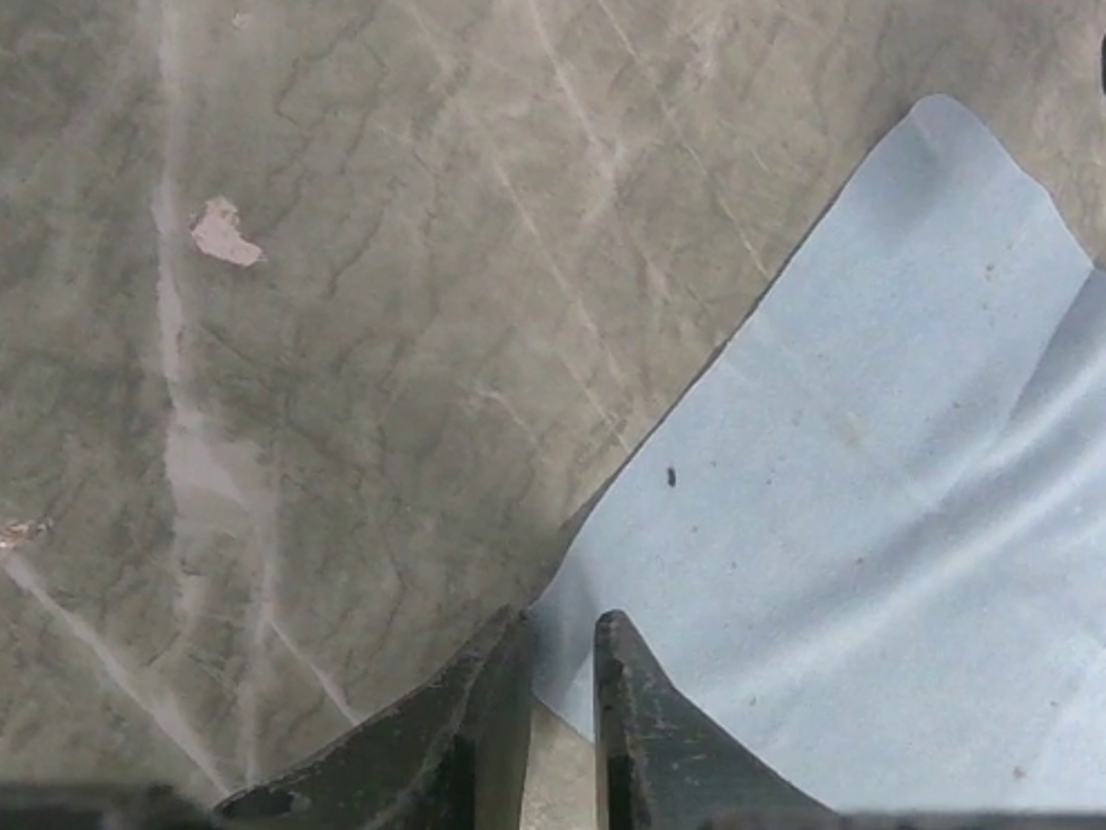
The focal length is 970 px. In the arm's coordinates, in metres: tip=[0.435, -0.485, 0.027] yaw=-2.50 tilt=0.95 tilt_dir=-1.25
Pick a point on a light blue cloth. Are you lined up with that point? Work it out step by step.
Light blue cloth: at (924, 536)
Going straight down, the gripper lands at: (544, 618)
Gap right in the image ≈ 0.076 m
Gap up in the image ≈ 0.013 m
Image right, in the arm's axes = (cos(yaw), sin(yaw)) = (cos(-2.50), sin(-2.50)) = (-0.801, -0.598)
Image up, in the arm's axes = (-sin(yaw), cos(yaw)) = (0.598, -0.801)
Move = gap right × image right + gap up × image up = 0.076 × (-0.801, -0.598) + 0.013 × (0.598, -0.801) = (-0.053, -0.056) m
Goal = tip + move = (0.435, -0.485) + (-0.053, -0.056) = (0.382, -0.541) m
Length of the move = √((-0.053)² + (-0.056)²) = 0.077 m
Lined up (within 0.02 m)? 0.077 ≥ 0.02, so no
